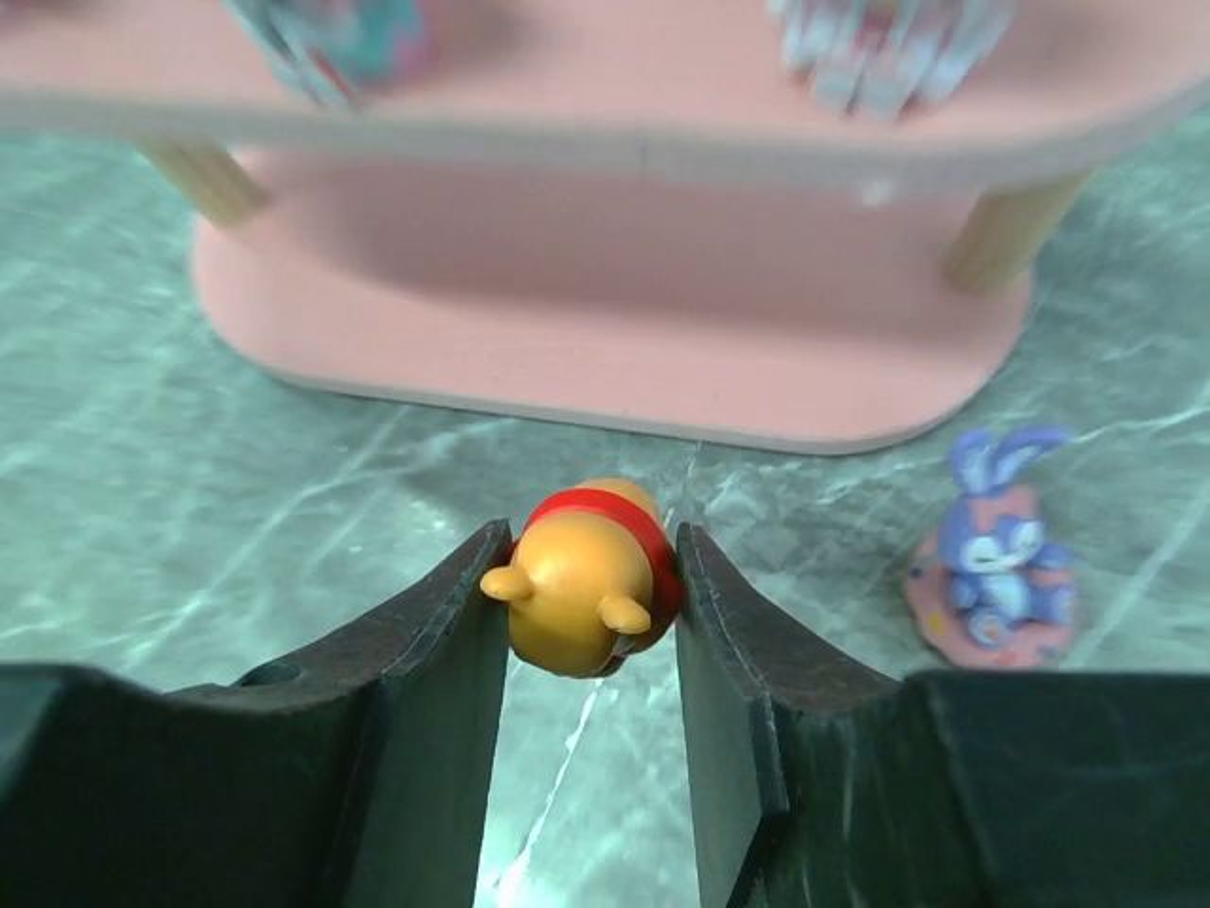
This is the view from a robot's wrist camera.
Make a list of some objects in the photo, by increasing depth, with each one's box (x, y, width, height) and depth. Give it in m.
white toy figurine: [769, 0, 246, 121]; 0.138 m
teal toy figurine: [229, 0, 202, 106]; 0.156 m
purple rabbit figurine: [938, 428, 138, 221]; 0.262 m
pink two-tier shelf: [0, 0, 1210, 454]; 0.350 m

